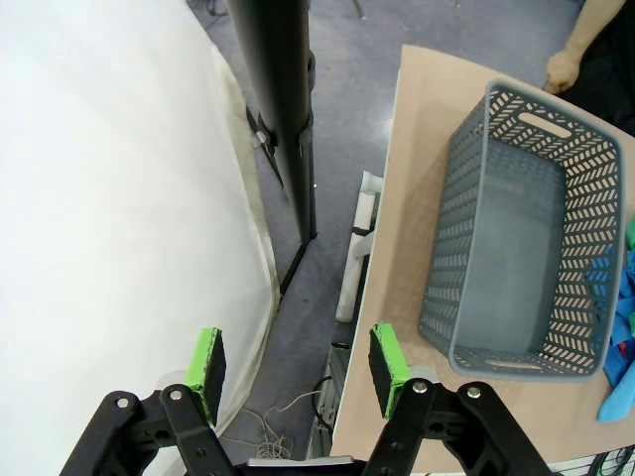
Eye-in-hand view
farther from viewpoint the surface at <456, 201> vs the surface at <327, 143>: the surface at <327, 143>
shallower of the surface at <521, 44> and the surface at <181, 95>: the surface at <181, 95>
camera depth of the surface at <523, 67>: 1.4m
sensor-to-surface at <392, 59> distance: 1.4m
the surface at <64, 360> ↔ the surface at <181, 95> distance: 0.7m
